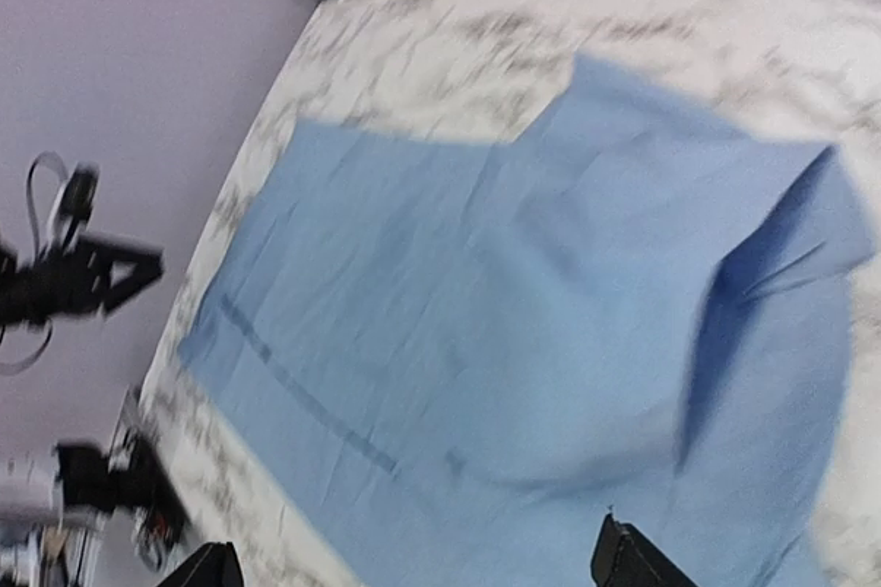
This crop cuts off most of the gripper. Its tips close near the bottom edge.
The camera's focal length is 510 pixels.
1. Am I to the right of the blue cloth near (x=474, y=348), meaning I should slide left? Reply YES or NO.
NO
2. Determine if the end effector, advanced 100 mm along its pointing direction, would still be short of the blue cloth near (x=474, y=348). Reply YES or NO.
YES
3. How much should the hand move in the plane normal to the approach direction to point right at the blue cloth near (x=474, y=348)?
right: 50 mm, down: 83 mm
